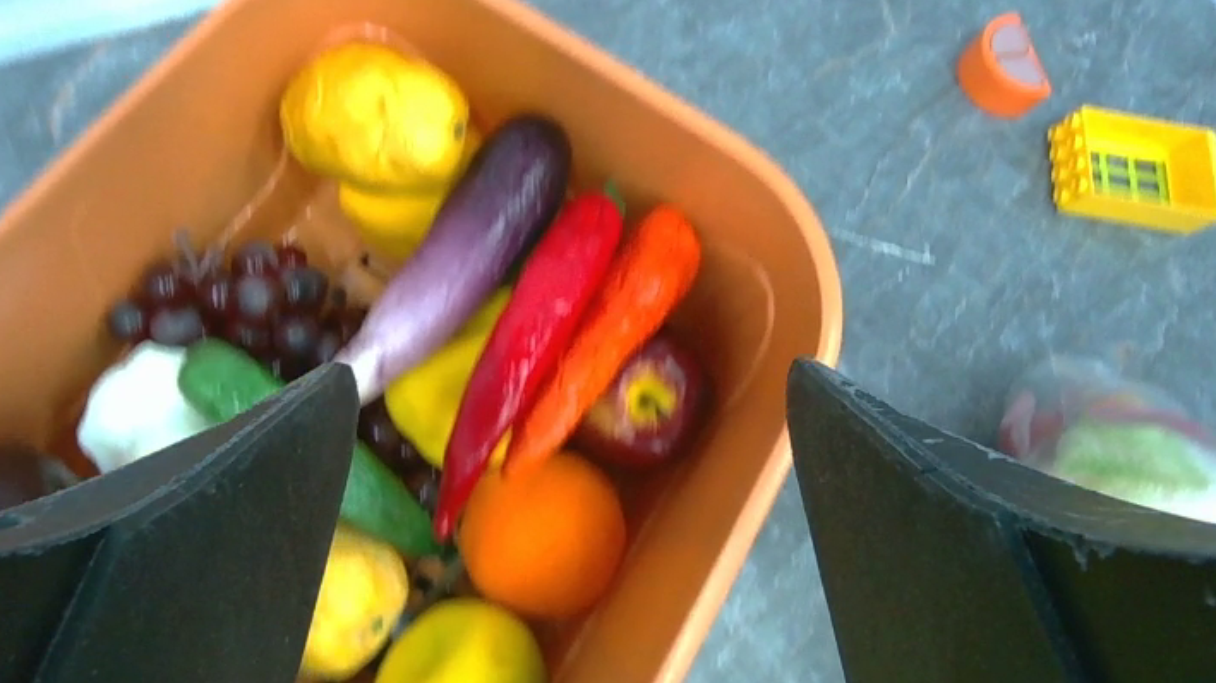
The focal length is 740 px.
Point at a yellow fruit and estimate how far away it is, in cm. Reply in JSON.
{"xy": [463, 652], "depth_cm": 29.7}
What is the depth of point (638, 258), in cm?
32.4
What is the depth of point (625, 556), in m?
0.342
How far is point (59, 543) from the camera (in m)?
0.066
